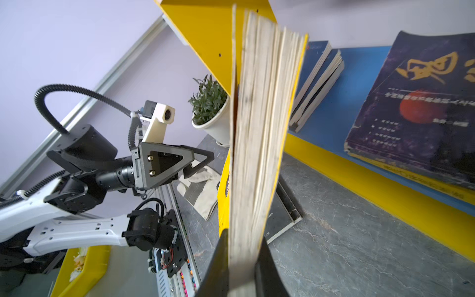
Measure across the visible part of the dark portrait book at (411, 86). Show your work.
Physical size ≈ 15.4 cm
Opposite edges: (409, 170), (413, 35)
Apparent size = √((413 − 409)² + (170 − 35)²) = 135 px
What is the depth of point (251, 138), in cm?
6.0
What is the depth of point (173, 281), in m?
0.46
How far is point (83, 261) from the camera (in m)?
0.72
